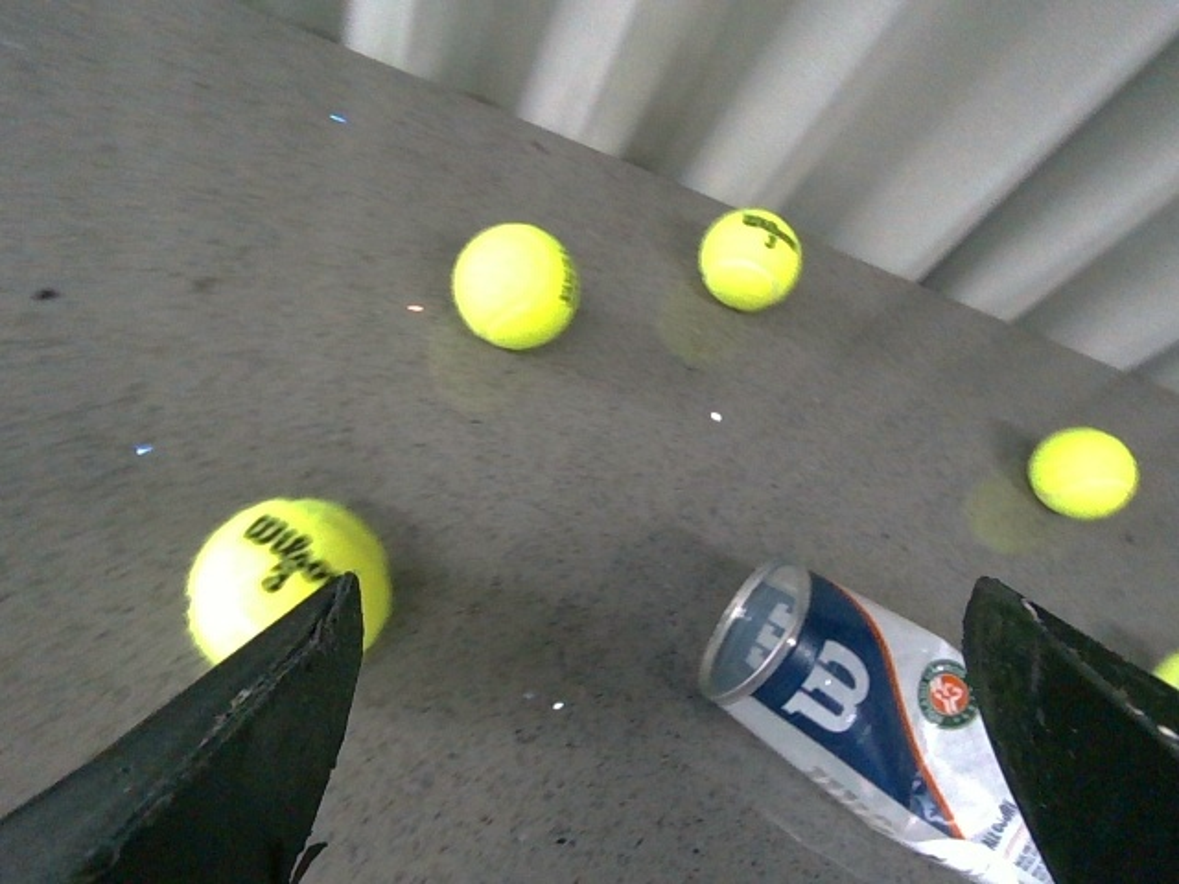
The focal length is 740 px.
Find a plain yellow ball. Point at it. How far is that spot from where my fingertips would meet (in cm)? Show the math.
Where the fingertips would meet: pixel (653, 607), depth ≈ 10.2 cm
Plain yellow ball: pixel (1082, 470), depth ≈ 53.0 cm
Forward = object depth − fingertip depth = 53.0 − 10.2 = 42.8 cm
Right of the fingertips ≈ 35.0 cm
Down from the fingertips ≈ -0.8 cm
Straight-line distance = √(forward² + right² + down²) = √(42.8² + 35.0² + (-0.8)²) = 55.3 cm
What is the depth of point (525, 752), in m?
0.311
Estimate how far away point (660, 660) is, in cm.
35.9
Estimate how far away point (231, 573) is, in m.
0.244
